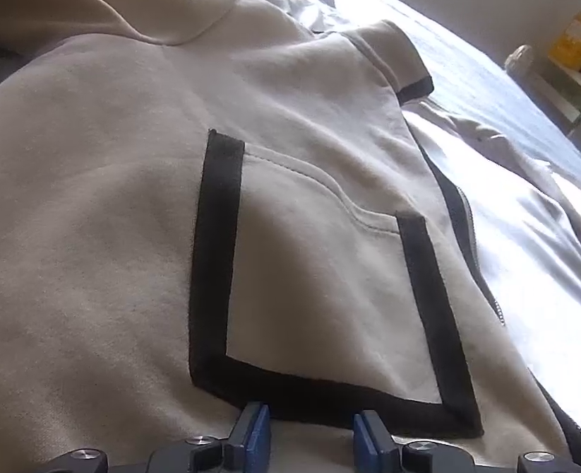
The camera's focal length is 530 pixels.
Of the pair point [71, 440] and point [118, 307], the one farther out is point [118, 307].
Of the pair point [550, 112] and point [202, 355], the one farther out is point [550, 112].
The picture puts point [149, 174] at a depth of 18.3 centimetres.
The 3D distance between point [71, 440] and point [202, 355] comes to 4.7 centimetres.
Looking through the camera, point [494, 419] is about 18.5 centimetres away.
